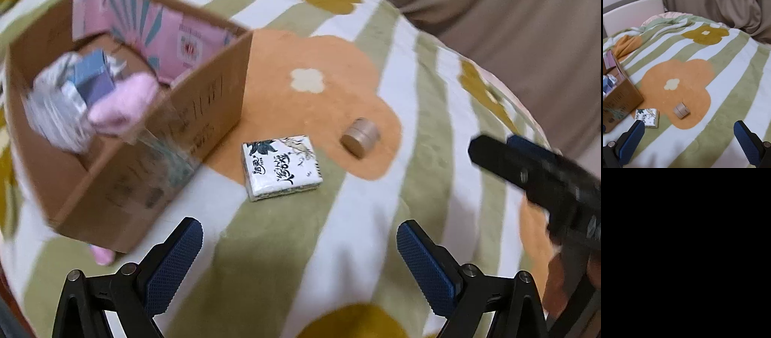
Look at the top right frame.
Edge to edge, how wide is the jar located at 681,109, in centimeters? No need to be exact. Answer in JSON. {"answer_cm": 3}
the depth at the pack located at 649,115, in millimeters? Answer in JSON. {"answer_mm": 250}
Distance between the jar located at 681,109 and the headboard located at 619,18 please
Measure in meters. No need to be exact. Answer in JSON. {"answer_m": 1.02}
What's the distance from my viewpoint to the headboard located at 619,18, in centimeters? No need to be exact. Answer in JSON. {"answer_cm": 64}
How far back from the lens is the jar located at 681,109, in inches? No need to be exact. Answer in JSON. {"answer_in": 10}
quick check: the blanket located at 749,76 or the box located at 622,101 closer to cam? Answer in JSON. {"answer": "box"}
